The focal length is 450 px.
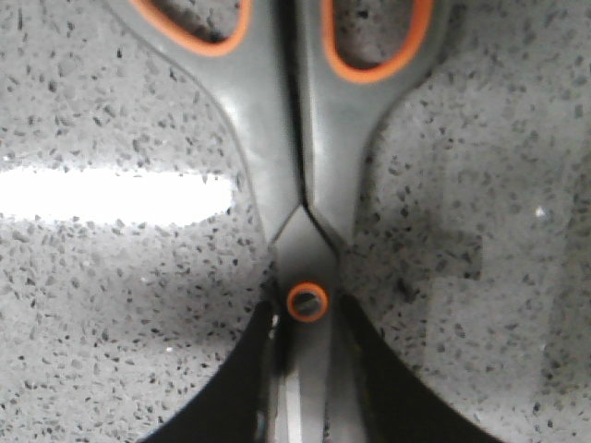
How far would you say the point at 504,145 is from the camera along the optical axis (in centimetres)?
11.4

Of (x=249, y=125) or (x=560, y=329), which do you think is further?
(x=560, y=329)

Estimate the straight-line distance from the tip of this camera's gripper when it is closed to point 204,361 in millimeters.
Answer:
30

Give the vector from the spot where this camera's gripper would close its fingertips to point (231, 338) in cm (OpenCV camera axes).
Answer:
(-1.9, 0.3, 0.8)

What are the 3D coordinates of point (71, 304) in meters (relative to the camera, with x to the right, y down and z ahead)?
(-0.061, 0.025, 0.122)

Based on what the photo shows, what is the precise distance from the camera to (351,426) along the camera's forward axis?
66 mm

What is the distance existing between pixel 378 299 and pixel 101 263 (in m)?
0.074

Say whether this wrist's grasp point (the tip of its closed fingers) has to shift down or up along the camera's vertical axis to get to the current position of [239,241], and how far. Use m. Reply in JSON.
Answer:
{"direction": "up", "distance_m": 0.024}

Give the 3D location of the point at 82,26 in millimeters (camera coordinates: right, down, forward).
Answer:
(-50, -43, 106)

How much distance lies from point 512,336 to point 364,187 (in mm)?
60

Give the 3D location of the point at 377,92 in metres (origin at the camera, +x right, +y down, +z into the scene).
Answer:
(0.017, -0.026, 0.100)

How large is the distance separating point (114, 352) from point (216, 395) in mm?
63

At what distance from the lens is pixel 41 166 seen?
0.114 meters

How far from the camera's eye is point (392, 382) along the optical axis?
0.078 m

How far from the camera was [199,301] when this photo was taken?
0.123 m

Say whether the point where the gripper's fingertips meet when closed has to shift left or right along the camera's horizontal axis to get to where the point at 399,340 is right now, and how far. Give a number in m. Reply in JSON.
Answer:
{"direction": "right", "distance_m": 0.027}

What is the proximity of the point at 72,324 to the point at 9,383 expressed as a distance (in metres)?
0.027

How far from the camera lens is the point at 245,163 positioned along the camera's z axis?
0.105 meters

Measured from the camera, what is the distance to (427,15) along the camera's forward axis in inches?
3.82

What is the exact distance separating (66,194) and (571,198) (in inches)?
5.08

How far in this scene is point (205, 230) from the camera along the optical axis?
0.118 m

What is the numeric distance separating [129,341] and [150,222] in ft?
0.114

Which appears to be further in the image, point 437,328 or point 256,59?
point 437,328

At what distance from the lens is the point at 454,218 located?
11.8 centimetres
